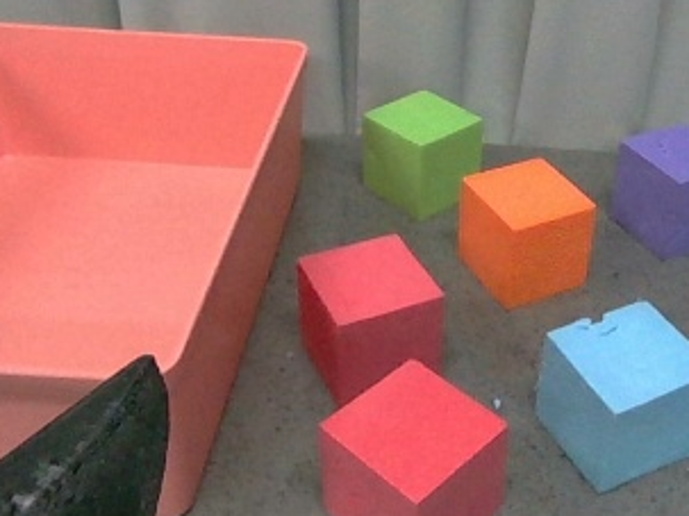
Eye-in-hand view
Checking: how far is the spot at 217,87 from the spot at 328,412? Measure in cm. 27.3 cm or so.
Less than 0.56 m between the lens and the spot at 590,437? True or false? true
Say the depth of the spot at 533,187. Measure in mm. 547 mm from the camera.
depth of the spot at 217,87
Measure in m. The camera is 0.649 m from the spot at 217,87.
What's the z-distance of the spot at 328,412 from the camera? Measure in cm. 48.3 cm from the camera.
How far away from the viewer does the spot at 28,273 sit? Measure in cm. 58.7 cm from the camera.
